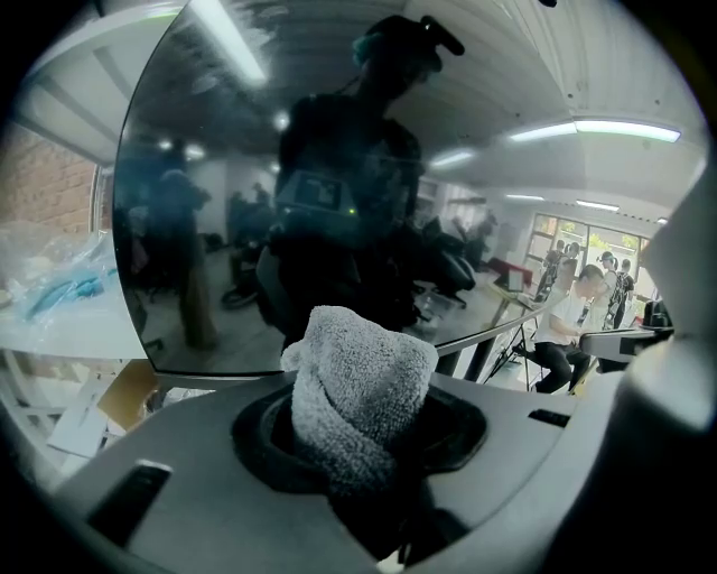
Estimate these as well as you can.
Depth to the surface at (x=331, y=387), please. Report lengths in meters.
Depth: 0.070 m.

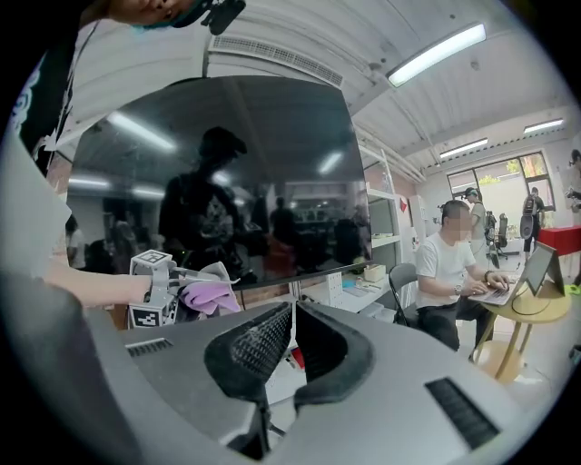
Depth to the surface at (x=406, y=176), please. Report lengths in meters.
Depth: 2.999 m.

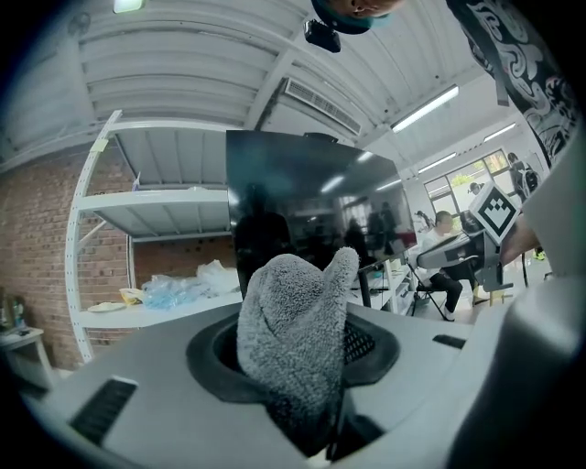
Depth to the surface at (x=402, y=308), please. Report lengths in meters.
Depth: 1.155 m.

